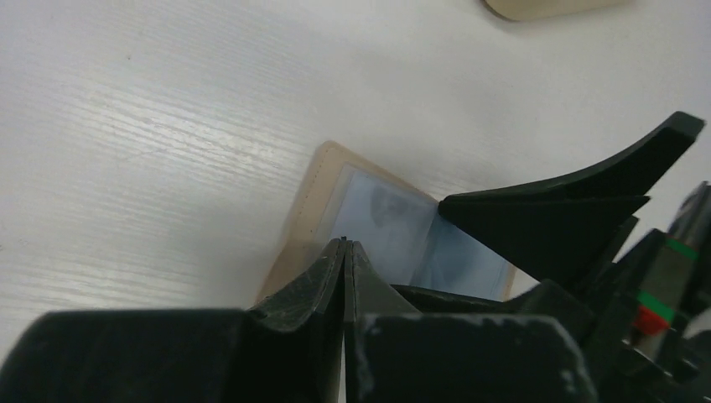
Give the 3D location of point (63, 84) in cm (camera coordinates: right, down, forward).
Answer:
(-13.0, -5.3, 15.7)

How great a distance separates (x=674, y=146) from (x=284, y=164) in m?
0.167

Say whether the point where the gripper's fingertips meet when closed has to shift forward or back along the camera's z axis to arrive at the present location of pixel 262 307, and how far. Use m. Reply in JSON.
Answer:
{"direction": "back", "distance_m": 0.069}

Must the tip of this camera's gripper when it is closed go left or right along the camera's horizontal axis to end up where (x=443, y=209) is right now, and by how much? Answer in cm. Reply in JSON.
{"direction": "right", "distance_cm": 5.6}

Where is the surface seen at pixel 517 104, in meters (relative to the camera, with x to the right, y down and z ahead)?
(0.109, -0.070, 0.252)

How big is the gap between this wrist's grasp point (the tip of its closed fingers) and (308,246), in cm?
5.6

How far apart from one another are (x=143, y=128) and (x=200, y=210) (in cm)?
4.6

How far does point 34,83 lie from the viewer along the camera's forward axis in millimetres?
154

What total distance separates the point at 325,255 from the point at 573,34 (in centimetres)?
26.9

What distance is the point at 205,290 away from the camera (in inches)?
7.12

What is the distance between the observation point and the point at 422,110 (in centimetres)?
22.4

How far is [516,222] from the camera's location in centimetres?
18.9

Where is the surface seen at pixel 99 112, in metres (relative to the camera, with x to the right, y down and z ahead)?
(-0.118, -0.042, 0.163)

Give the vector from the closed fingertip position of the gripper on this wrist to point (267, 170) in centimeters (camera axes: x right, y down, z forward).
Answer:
(-4.4, -3.5, 4.1)

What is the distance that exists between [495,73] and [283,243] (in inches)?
7.04

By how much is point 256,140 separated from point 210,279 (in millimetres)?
74

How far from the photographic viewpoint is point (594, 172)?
15.4cm

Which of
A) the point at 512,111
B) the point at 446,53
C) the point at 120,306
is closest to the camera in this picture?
the point at 120,306

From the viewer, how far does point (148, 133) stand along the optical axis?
17.0 cm

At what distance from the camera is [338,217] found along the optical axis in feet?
0.675

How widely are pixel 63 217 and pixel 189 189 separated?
5.2 centimetres

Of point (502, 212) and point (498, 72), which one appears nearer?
point (502, 212)

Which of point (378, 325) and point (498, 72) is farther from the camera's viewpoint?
point (498, 72)

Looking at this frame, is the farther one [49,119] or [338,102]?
[338,102]

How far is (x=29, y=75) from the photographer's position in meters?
0.153

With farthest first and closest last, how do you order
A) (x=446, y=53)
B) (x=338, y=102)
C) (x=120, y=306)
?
(x=446, y=53) > (x=338, y=102) > (x=120, y=306)

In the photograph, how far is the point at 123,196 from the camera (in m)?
0.167
